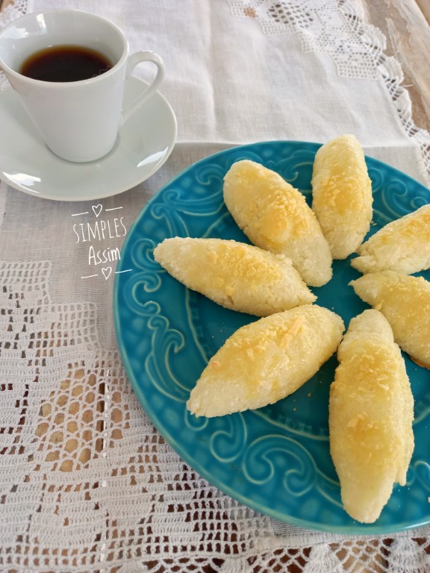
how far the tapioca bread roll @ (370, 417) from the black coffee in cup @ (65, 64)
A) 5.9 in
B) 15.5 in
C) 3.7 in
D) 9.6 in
D)
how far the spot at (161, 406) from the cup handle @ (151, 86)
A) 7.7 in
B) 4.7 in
A)
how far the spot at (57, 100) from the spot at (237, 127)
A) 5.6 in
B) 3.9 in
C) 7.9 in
A)
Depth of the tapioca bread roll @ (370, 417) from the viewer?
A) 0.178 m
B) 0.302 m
B)
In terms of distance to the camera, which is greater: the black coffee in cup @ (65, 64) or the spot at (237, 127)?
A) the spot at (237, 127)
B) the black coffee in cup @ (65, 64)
A)
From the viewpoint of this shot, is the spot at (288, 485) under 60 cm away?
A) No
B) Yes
B)
